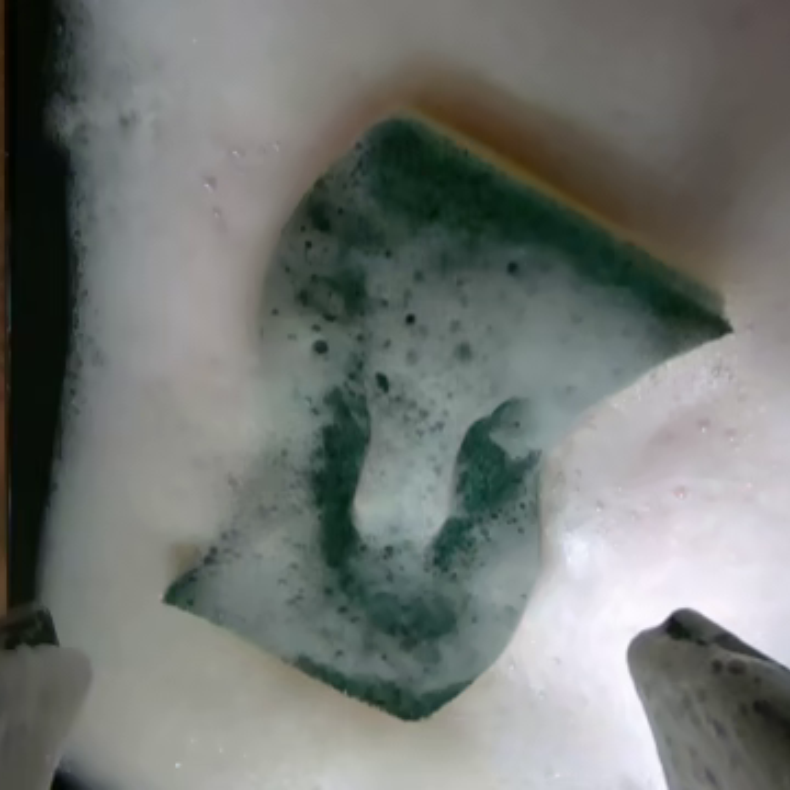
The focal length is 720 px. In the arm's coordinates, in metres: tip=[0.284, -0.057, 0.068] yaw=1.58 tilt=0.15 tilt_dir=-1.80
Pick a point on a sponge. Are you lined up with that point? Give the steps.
Sponge: at (442, 418)
Spot straight below the gripper: (390, 459)
Offset right in the image: about 0.010 m
Offset up in the image: about 0.010 m
Image right, in the arm's axes = (cos(yaw), sin(yaw)) = (cos(1.58), sin(1.58)) = (-0.009, 1.000)
Image up, in the arm's axes = (-sin(yaw), cos(yaw)) = (-1.000, -0.009)
Move = offset right * image right + offset up * image up = 0.010 * (-0.009, 1.000) + 0.010 * (-1.000, -0.009) = (-0.010, 0.010) m
Target = tip + move = (0.284, -0.057) + (-0.010, 0.010) = (0.274, -0.047) m
Length of the move = sqrt((-0.010)^2 + 0.010^2) = 0.014 m
Lined up (within 0.02 m)? 0.014 < 0.02, so yes
